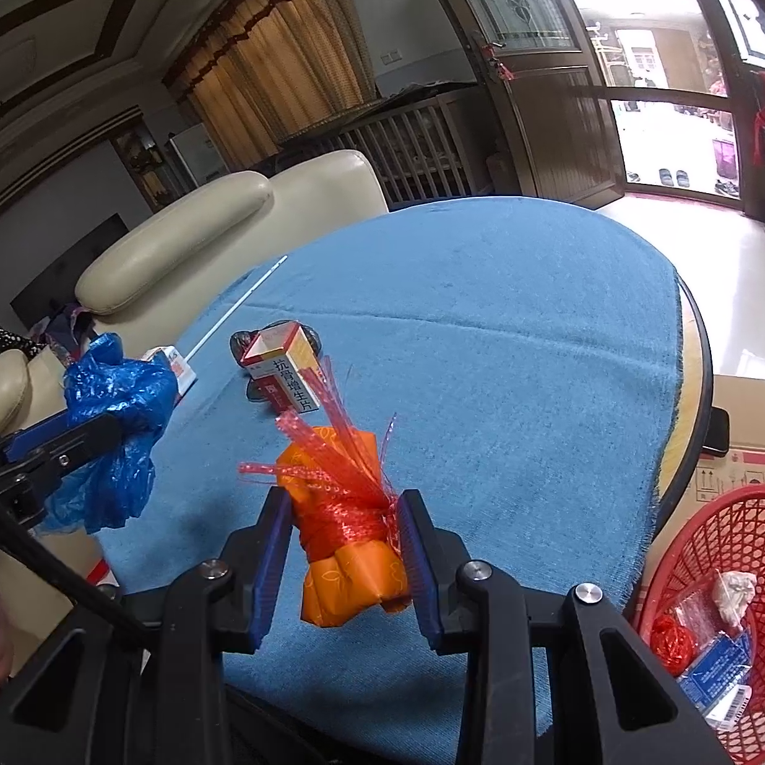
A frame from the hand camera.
* **width of the cardboard box at [276, 358] in scene:** 6 centimetres
